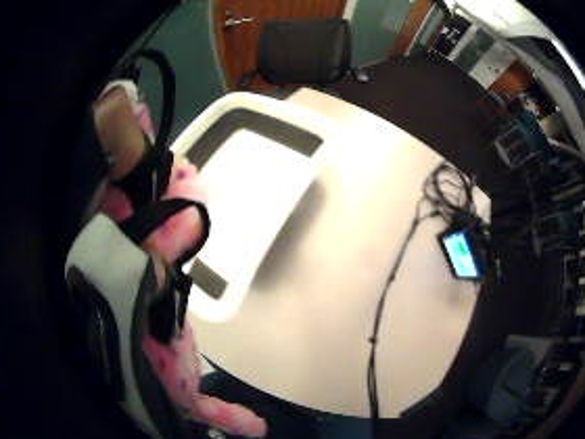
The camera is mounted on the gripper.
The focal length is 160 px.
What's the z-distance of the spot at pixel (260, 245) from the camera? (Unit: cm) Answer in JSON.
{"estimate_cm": 21.4}
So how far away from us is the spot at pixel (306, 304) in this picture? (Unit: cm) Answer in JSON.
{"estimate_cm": 27.7}
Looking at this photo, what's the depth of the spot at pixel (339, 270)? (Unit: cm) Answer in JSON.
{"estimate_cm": 28.6}
